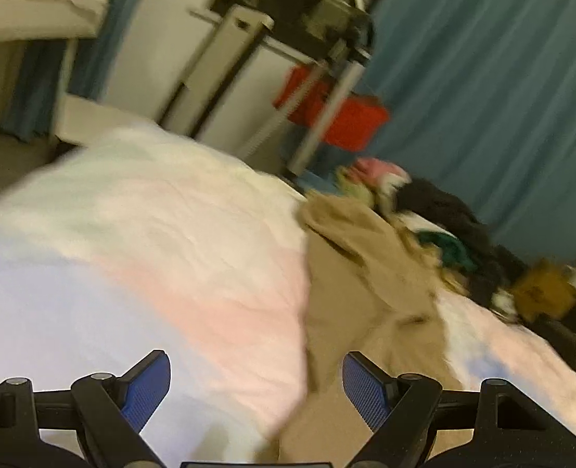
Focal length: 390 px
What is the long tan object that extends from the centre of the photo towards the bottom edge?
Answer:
A piece of tan fabric
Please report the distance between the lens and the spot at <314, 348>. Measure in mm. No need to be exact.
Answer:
367
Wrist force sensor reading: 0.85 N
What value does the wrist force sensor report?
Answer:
The wrist force sensor reports 0.85 N.
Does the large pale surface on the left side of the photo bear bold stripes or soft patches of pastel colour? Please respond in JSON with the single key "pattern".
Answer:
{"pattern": "soft patches of pastel colour"}
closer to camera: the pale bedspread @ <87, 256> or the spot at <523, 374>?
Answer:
pale bedspread @ <87, 256>
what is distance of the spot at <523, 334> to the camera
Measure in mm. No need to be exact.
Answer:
807
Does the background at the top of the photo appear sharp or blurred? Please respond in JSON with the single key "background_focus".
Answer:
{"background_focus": "blurred"}
